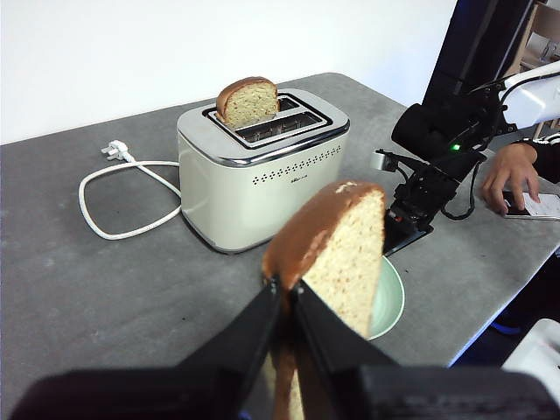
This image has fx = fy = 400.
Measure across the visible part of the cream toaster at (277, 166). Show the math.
Real size ≈ 25.3 cm
Edges: (180, 188), (342, 152)
Apparent size = sqrt((342 - 180)^2 + (188 - 152)^2) = 166 px
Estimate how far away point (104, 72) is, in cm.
80.6
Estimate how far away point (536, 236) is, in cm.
74.3
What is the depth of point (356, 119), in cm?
101.7
